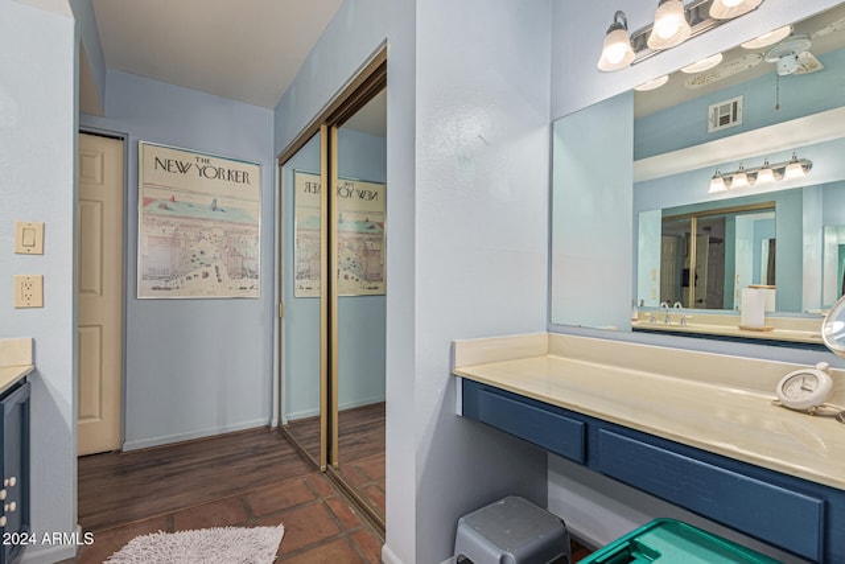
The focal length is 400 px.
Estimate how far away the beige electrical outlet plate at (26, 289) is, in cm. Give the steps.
Opposite edges: (28, 274), (28, 308)
Real span: about 14.2 cm
Span in the image = 308 - 274 = 34 px
Depth = focal length * real span / span in the image = 400 * 14.2 / 34 = 167.1 cm
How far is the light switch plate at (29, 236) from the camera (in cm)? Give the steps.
Opposite edges: (30, 222), (30, 255)
Real span: about 13.8 cm
Span in the image = 255 - 222 = 33 px
Depth = focal length * real span / span in the image = 400 * 13.8 / 33 = 167.3 cm
